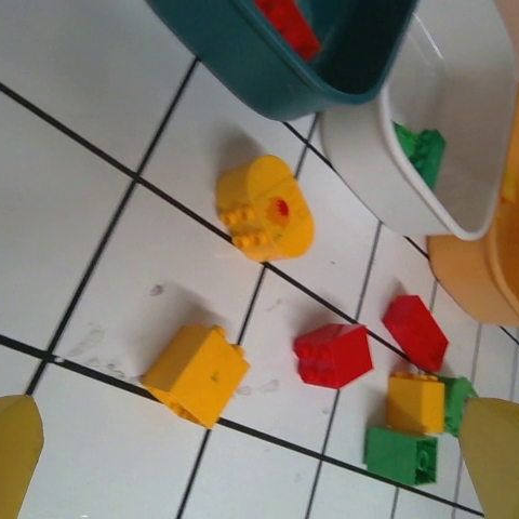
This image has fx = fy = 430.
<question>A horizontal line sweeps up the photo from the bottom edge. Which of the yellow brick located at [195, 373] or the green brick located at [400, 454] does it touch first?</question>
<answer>The green brick</answer>
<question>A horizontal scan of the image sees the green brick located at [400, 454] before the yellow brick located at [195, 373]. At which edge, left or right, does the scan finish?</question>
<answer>Left</answer>
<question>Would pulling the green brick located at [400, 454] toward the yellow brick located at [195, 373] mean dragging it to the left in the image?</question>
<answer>Yes</answer>
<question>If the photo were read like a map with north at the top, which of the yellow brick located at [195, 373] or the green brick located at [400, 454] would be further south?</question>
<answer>The green brick</answer>
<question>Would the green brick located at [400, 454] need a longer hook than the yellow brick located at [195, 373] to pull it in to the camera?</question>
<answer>Yes</answer>
